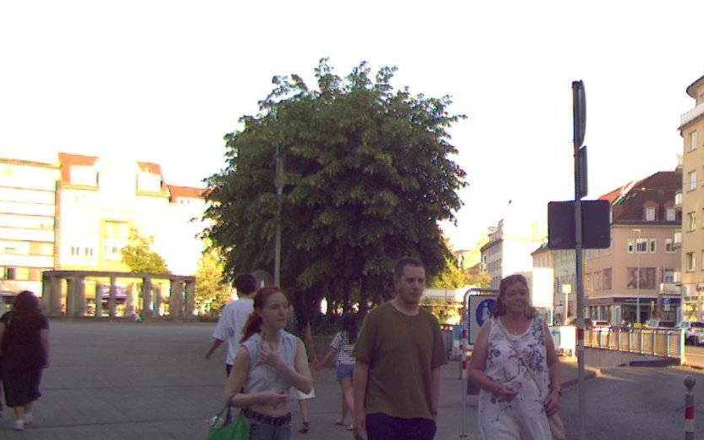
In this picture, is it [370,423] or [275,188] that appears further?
[275,188]

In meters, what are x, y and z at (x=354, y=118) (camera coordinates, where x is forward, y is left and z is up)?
(20.02, -0.12, 2.26)

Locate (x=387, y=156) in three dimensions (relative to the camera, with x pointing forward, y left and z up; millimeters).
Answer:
(18577, -804, 1316)

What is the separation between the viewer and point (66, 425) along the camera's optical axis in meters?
10.4

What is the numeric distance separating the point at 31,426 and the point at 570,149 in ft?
22.8

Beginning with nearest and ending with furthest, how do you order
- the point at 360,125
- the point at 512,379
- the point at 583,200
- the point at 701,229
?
the point at 512,379 < the point at 583,200 < the point at 360,125 < the point at 701,229

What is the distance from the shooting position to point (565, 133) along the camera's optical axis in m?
7.65

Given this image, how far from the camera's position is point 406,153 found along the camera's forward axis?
20.0 metres

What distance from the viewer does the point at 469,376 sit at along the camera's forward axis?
523 centimetres

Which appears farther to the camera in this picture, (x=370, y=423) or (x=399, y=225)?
(x=399, y=225)

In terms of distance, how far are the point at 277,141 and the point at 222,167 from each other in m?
6.81

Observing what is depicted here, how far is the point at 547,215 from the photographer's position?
7764 millimetres

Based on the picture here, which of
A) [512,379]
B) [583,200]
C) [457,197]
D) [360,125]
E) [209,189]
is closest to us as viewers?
[512,379]

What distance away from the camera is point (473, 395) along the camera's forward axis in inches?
204

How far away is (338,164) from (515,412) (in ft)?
48.9

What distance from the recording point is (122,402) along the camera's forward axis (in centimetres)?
1240

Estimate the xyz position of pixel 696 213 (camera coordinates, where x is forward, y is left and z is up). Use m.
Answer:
(61.29, -26.49, 0.70)

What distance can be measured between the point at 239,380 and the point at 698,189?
62.8 meters

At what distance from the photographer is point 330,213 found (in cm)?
1934

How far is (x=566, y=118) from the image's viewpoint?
25.4ft

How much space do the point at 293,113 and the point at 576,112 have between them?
15451 mm

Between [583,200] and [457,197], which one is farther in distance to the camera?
[457,197]

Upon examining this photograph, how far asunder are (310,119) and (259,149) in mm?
1714
